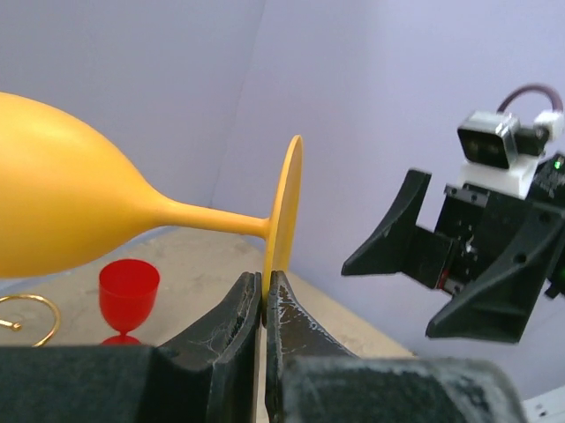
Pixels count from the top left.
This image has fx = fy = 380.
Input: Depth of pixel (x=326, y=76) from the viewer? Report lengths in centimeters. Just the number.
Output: 83.9
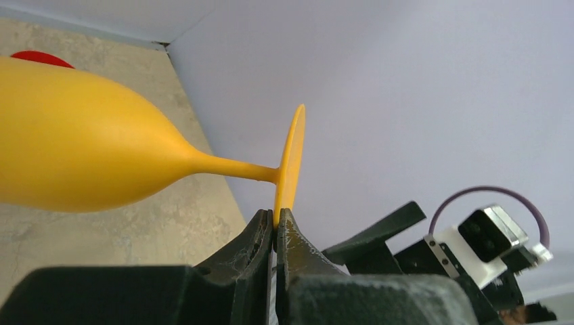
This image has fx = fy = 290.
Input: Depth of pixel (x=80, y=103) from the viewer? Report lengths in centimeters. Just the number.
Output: 13.1
